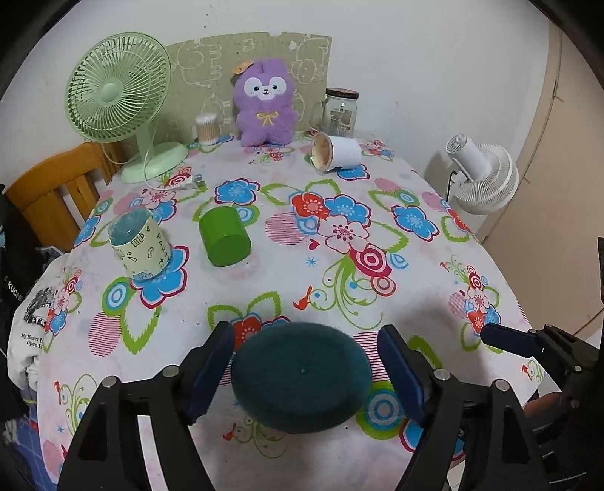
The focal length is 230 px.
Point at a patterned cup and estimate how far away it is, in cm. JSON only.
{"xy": [140, 246], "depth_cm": 19.6}
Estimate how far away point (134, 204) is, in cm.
32.4
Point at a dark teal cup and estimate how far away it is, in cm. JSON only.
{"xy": [300, 378], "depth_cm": 8.7}
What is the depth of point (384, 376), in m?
0.186
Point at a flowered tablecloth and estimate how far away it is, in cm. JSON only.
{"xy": [378, 287], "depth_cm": 24.9}
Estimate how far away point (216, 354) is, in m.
0.090
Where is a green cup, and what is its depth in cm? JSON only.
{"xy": [225, 236], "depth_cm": 22.2}
